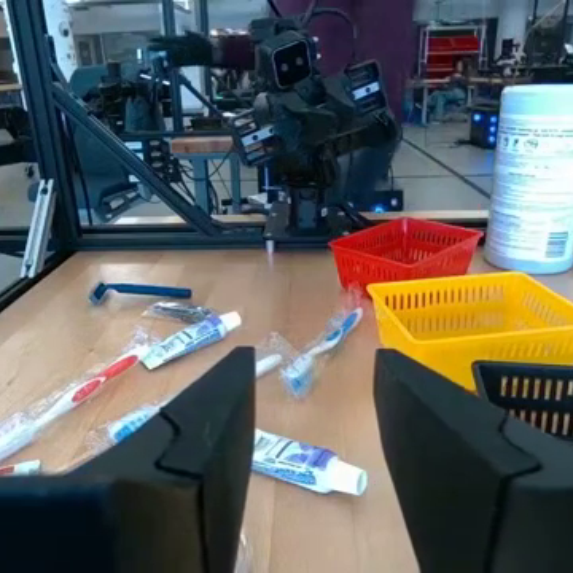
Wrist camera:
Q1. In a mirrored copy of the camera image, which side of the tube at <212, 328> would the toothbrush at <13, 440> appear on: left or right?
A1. Right.

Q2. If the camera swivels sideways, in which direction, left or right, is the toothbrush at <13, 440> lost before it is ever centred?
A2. Right.

